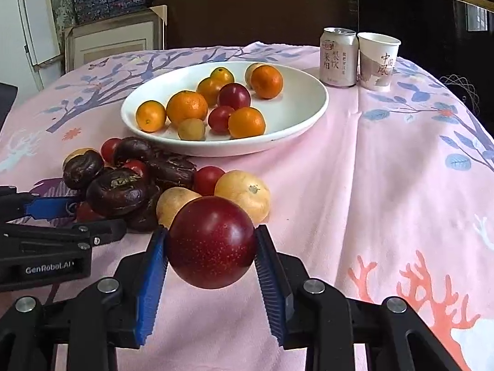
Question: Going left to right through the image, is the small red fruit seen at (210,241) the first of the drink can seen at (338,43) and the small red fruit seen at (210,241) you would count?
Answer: Yes.

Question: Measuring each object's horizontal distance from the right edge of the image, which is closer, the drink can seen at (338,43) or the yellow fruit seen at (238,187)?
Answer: The drink can.

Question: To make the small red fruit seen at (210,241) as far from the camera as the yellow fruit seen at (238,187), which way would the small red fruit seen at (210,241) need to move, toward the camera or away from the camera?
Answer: Away from the camera.

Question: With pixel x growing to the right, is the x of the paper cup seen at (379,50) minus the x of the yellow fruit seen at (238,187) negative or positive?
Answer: Positive.

